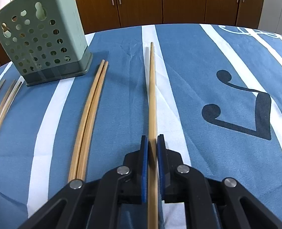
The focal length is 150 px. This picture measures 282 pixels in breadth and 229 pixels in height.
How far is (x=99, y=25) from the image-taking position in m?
1.115

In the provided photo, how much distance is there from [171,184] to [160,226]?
4.8cm

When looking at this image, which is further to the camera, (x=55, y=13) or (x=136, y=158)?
(x=55, y=13)

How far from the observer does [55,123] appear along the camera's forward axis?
155mm

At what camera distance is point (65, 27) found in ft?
0.465

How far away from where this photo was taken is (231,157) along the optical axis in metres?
0.112

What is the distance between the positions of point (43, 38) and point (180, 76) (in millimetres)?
183

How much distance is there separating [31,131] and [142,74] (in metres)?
0.160

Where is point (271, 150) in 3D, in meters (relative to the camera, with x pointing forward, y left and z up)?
(0.106, -0.126, -0.038)

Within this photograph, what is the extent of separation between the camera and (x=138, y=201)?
0.222ft

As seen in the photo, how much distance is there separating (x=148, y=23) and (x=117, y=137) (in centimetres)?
129.8

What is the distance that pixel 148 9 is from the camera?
104.6cm

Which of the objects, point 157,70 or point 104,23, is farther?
point 104,23

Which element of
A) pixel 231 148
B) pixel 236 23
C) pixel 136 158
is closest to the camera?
pixel 136 158

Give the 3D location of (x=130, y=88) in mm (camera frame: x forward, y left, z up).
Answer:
(174, 13, 30)

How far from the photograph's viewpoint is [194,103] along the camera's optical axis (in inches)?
5.94

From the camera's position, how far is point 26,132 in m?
0.152
